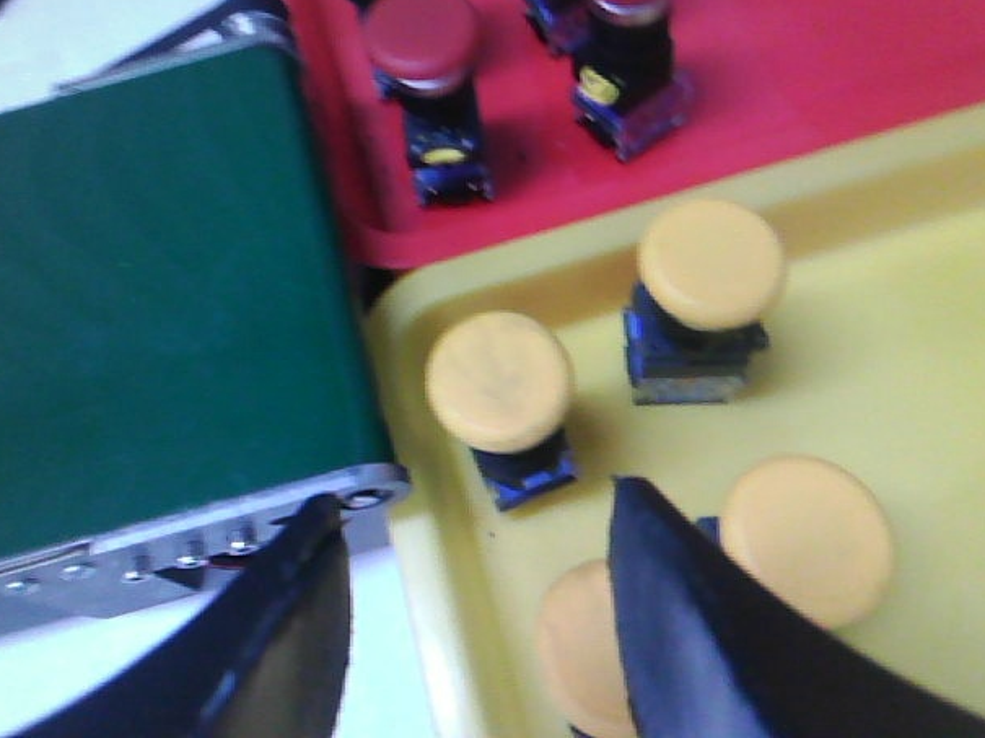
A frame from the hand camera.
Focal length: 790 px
**in gripper frame, up/down to the red button at (x=420, y=28) (centimeters)?**
Around 7.1 centimetres up, I think.

**tool tip to the yellow button at (x=710, y=258), distance please
[centimeters]**
The gap is 12.8 centimetres.

**wrist camera: gripper needs up or down to point at the red tray at (x=808, y=54)?**
Should be up.

**Hey, is the yellow tray at (x=873, y=380) within 38 centimetres of your fingertips right now? Write 1 for yes and 0 for no.**
1

**What distance separates the red tray at (x=808, y=54) from the camera (centimeters)?**
Estimated at 34.4 centimetres.

**Along the approach direction, how far must the gripper still advance to reach the red button at (x=420, y=28) (centimeters)?**
Something like 18.1 centimetres.

**To get my fingers lined up with the red button at (x=420, y=28), which way and how far do I move sideways (centimeters)?**
From here, 1.7 centimetres left.

**quick check: the red tray at (x=808, y=54) left or right of the tool tip**
Should be right.

